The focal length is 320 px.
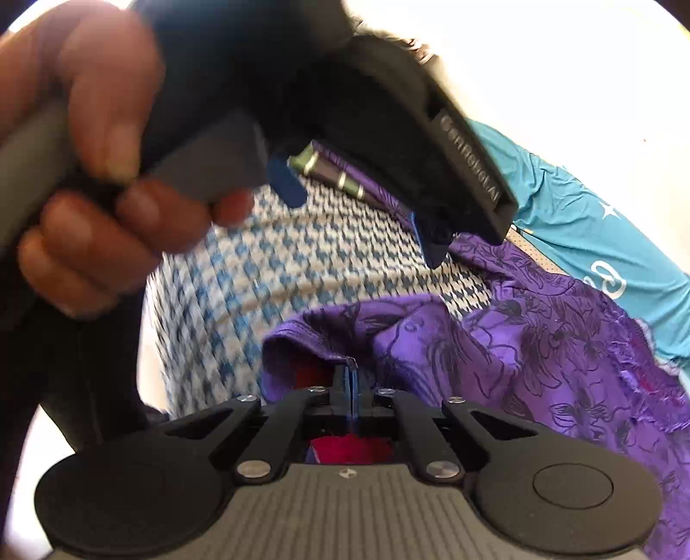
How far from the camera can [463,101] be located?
26.39 inches

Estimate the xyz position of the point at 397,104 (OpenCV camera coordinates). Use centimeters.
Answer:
(1.4, -5.1, 7.3)

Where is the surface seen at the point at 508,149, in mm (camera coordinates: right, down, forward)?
(331, -306, 545)

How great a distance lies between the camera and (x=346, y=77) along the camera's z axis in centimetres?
7.1

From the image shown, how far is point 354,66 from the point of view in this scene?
0.07m

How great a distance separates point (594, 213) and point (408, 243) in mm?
387

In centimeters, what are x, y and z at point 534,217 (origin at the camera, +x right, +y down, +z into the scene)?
(34.8, -15.1, 50.9)

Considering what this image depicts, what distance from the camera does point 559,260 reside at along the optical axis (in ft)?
1.55

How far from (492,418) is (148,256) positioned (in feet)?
0.34

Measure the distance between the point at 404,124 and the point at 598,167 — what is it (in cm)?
66.8

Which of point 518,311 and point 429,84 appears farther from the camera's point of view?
point 518,311

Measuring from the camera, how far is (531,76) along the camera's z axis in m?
0.52

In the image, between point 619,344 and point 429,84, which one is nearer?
point 429,84

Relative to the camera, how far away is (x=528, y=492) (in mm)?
44

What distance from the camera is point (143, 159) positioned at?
62mm

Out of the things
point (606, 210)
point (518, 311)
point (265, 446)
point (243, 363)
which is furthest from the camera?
point (606, 210)

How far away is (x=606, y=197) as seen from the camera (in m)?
0.46

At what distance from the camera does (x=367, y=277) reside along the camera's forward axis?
0.27m

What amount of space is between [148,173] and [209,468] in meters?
0.07

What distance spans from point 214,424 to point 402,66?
0.11 meters

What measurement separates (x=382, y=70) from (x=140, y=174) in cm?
6.6

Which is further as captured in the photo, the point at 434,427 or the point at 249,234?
the point at 249,234

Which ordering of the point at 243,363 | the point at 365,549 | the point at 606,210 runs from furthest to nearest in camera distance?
1. the point at 606,210
2. the point at 243,363
3. the point at 365,549
